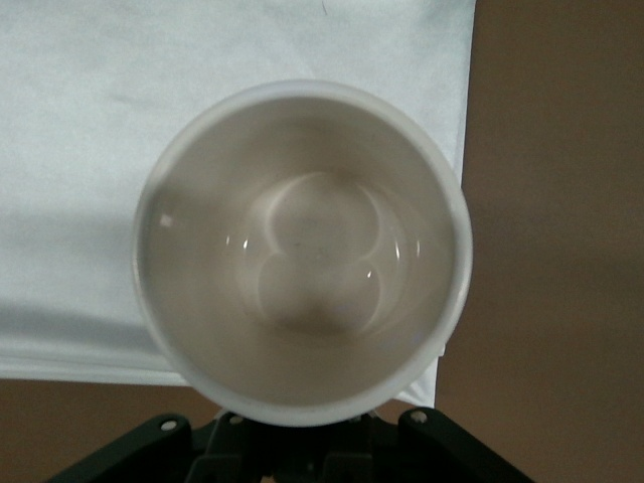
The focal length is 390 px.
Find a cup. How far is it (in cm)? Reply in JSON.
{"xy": [303, 236], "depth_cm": 19.3}
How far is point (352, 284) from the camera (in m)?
0.19
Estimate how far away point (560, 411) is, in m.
0.32
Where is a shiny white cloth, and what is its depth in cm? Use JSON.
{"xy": [104, 79], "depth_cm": 28.6}
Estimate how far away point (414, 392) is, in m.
0.30
